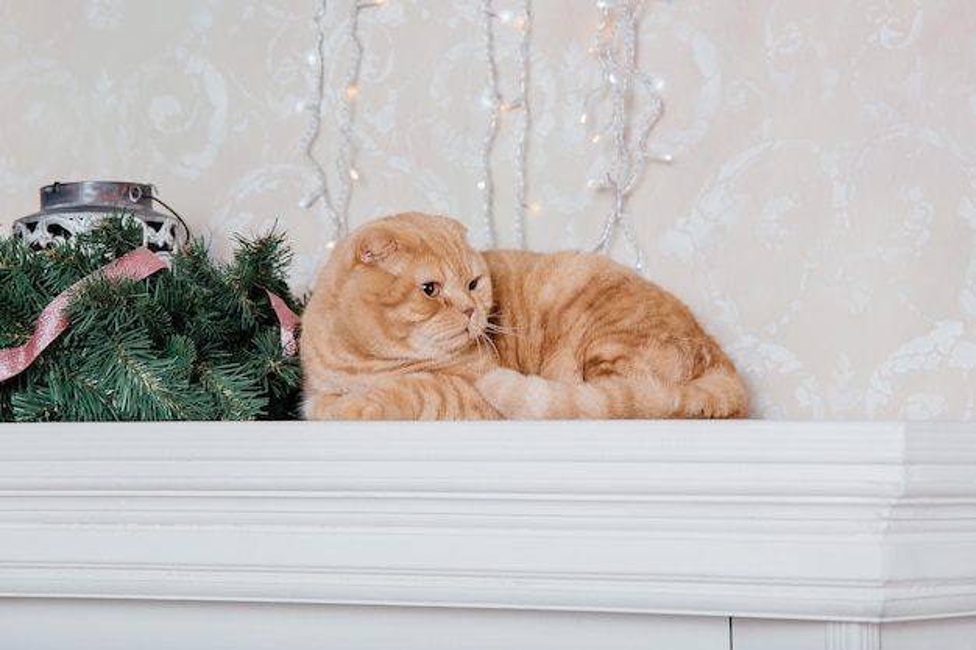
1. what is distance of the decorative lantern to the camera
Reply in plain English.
141 centimetres, roughly.
